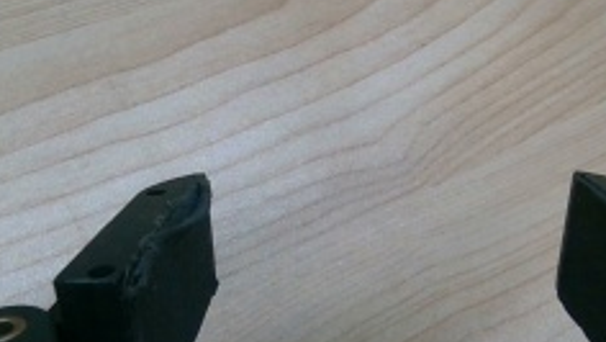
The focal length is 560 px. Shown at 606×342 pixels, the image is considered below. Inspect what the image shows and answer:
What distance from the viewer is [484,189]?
0.489 feet

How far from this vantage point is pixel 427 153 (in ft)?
0.502

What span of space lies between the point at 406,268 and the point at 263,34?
0.081m

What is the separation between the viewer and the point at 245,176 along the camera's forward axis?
14.4 cm

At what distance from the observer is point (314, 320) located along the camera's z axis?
0.126m

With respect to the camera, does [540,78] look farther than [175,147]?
Yes

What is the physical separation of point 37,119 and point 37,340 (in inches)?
3.55

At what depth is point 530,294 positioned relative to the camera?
0.134m

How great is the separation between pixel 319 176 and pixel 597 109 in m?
0.092

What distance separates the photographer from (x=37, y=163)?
0.140m

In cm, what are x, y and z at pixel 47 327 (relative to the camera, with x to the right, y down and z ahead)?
(-3.2, 2.0, 7.2)

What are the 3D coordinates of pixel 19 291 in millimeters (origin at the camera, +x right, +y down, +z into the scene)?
(-61, 26, 124)

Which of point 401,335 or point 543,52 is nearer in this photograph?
point 401,335

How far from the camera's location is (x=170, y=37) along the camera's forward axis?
16.4 centimetres

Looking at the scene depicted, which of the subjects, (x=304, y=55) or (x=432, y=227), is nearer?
(x=432, y=227)

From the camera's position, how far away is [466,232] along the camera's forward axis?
14.2 cm

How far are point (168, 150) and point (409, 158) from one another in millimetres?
63

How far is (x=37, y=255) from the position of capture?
0.129 meters

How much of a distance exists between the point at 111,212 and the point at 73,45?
5.2 centimetres

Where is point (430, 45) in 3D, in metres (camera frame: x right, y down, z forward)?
(0.040, -0.039, 0.174)

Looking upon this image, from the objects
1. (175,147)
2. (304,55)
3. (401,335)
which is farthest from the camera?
(304,55)

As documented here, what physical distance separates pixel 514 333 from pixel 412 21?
100mm

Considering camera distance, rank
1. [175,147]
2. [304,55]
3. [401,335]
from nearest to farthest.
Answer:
[401,335], [175,147], [304,55]
